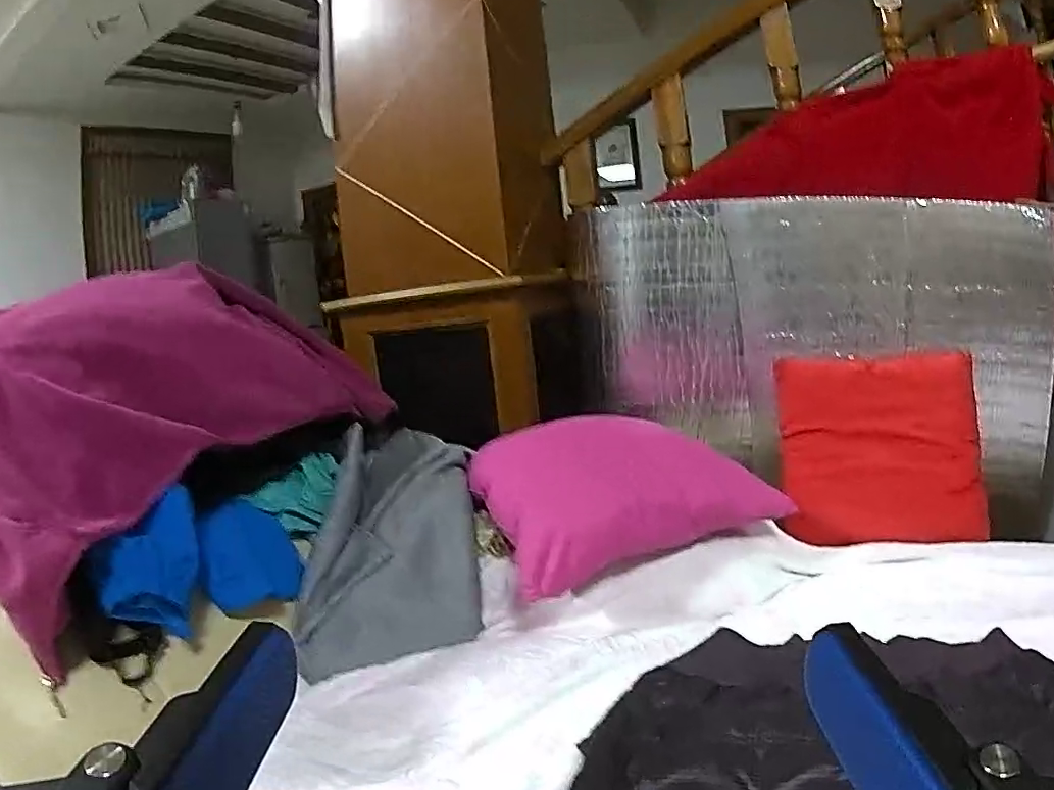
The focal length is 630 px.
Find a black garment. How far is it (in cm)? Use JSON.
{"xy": [711, 772], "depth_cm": 46.0}
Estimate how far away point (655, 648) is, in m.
0.76
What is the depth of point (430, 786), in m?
0.55
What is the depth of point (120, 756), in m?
0.07
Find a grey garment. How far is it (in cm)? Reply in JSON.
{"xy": [395, 557], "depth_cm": 87.9}
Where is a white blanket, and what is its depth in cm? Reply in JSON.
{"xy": [446, 772], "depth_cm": 57.0}
